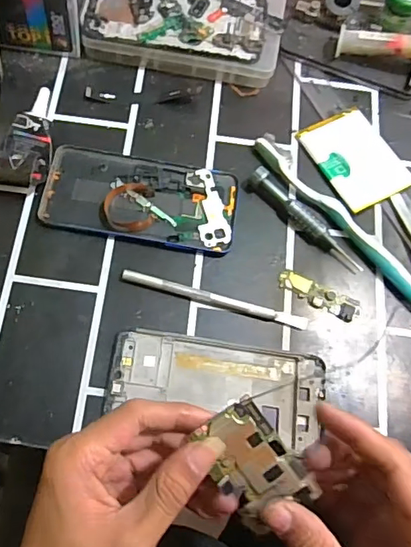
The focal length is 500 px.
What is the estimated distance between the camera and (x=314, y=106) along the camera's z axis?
1.495 ft

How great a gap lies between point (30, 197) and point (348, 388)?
0.28 m

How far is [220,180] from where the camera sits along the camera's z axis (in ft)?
1.35

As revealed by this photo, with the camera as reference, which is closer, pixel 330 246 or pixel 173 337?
pixel 173 337

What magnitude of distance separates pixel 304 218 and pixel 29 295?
22.0cm

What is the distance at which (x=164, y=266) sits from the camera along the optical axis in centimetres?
38.4

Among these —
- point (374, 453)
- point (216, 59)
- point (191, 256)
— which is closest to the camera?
point (374, 453)

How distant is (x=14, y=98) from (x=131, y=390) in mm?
274

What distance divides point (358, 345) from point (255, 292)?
84mm

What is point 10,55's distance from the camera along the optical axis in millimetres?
435

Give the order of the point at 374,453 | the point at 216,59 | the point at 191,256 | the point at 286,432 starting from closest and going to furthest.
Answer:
the point at 374,453
the point at 286,432
the point at 191,256
the point at 216,59

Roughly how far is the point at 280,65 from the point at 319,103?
5.3 centimetres

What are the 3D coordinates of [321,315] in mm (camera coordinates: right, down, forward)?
(85, 32, 387)

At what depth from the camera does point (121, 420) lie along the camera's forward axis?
0.24 m

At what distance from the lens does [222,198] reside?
407mm

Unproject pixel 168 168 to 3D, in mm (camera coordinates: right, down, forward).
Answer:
(-32, -87, 411)

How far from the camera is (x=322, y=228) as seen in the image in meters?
0.40

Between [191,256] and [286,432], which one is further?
[191,256]

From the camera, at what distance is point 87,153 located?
409 mm

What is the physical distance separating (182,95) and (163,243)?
14.3 centimetres

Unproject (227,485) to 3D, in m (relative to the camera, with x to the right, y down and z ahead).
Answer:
(0.010, 0.109, 0.257)

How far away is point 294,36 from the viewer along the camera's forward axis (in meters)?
0.47

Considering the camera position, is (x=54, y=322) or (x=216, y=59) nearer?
(x=54, y=322)
